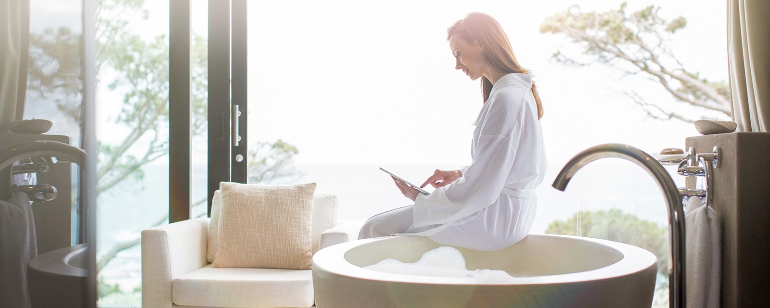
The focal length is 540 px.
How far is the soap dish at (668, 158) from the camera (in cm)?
193.5
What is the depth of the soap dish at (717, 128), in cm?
203.5
